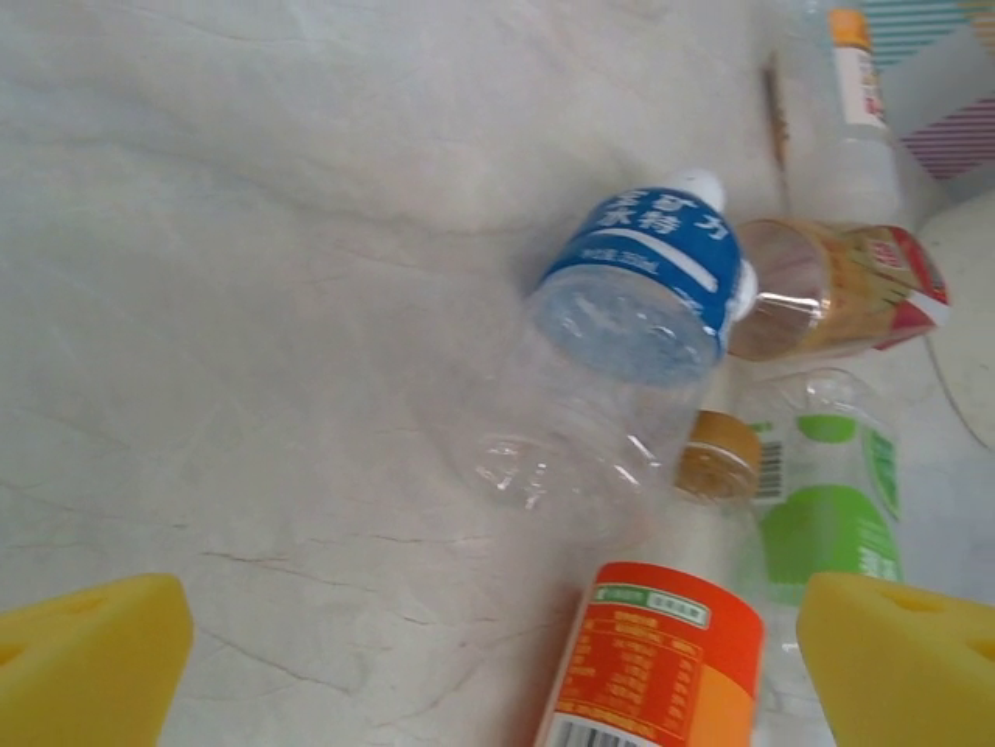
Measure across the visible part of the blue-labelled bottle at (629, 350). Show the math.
True span ~ 6.5 cm
Endpoints: (532, 295), (703, 393)
Apparent span = sqrt((703 - 532)**2 + (393 - 295)**2) = 197 px
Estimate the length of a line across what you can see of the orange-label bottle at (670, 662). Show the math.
True span ~ 5.5 cm
Endpoints: (569, 652), (757, 671)
Apparent span = sqrt((757 - 569)**2 + (671 - 652)**2) = 189 px
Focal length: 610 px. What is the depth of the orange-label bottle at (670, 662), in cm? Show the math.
Depth = focal length * true span / apparent span = 610 * 5.5 / 189 = 17.8 cm
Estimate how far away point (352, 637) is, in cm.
16.9
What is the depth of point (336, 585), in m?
0.17
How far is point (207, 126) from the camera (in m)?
0.18
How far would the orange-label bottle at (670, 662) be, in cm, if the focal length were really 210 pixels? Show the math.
Depth = focal length * true span / apparent span = 210 * 5.5 / 189 = 6.1 cm
